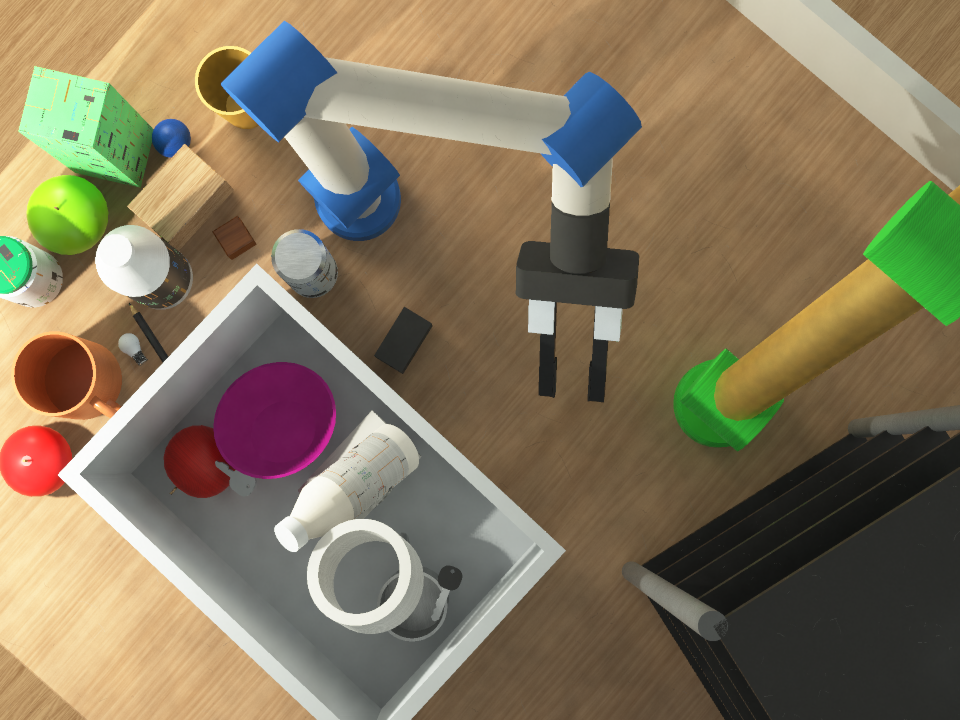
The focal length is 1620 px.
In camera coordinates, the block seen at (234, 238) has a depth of 166 centimetres.
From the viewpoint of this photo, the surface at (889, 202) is 169 centimetres away.
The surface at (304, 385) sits 162 centimetres from the camera.
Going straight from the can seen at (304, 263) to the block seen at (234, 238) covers 14 centimetres.
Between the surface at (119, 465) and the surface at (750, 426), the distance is 61 centimetres.
